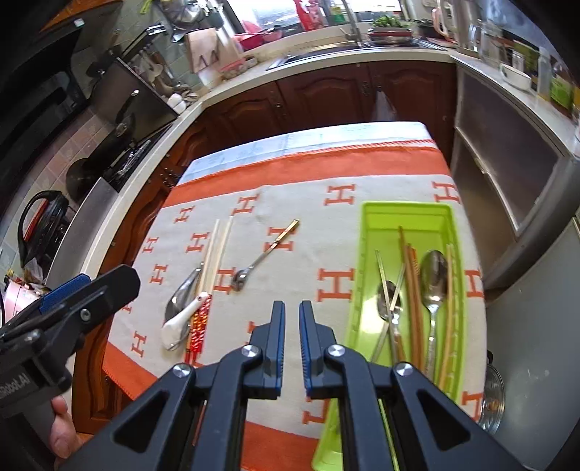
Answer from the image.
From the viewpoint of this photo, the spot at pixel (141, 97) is 0.61m away.
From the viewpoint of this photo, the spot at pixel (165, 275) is 0.38m away.
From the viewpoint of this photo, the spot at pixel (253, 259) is 0.33m away.
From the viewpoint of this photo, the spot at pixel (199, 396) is 0.06m away.
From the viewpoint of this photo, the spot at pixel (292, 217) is 0.34m away.
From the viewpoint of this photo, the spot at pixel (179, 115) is 0.78m away.
